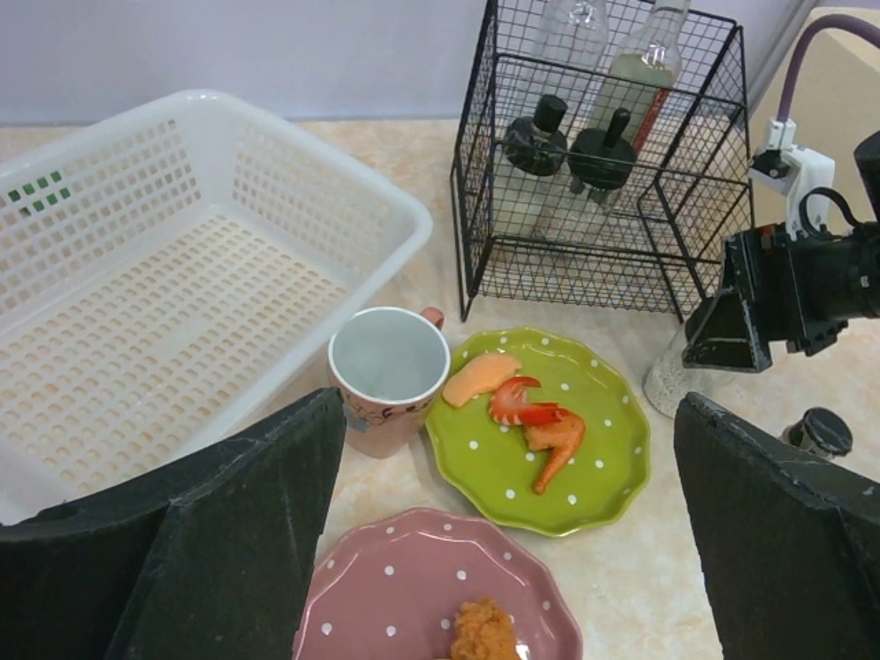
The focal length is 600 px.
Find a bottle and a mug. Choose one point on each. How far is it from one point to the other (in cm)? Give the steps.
Bottle: pixel (649, 62), depth ≈ 54.5 cm
Mug: pixel (385, 349), depth ≈ 44.6 cm
Difference in the image plane ≈ 34.4 cm
Depth difference = 54.5 - 44.6 = 9.9 cm
Straight-line distance = sqrt(difference in the image plane^2 + depth difference^2) = sqrt(34.4^2 + 9.9^2) = 35.8 cm
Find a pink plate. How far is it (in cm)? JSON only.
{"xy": [426, 560], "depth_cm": 41.4}
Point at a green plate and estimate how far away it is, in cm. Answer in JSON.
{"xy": [487, 461], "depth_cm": 47.4}
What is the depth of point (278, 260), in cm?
55.6
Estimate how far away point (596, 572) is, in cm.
44.8
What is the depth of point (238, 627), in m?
0.093
